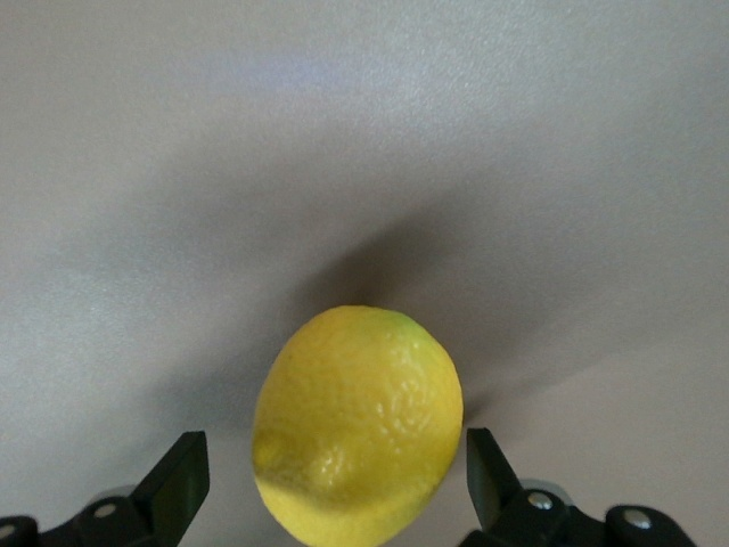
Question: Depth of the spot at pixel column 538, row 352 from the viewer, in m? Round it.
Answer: about 0.17 m

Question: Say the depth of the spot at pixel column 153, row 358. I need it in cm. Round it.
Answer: about 18 cm

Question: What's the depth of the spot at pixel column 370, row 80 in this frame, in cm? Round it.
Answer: about 15 cm

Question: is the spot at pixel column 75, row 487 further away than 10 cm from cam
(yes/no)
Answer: yes

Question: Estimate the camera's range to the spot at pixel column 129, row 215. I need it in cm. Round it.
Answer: about 16 cm

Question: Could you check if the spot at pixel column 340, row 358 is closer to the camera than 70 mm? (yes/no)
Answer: no

